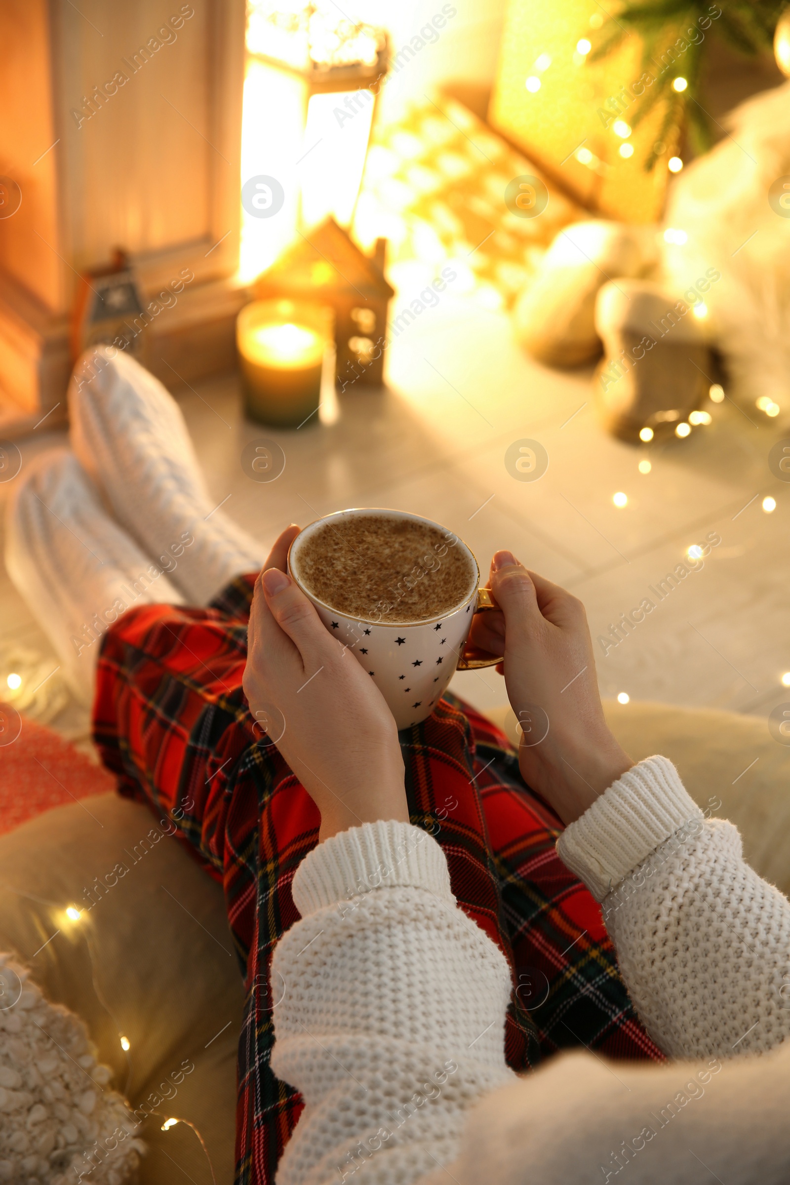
Let's figure out how wide the white knit sock @ (x=154, y=472) is. 0.072 meters.
Of the white ceramic cup @ (x=404, y=644) and the white knit sock @ (x=154, y=472), which one is farther from the camera? The white knit sock.
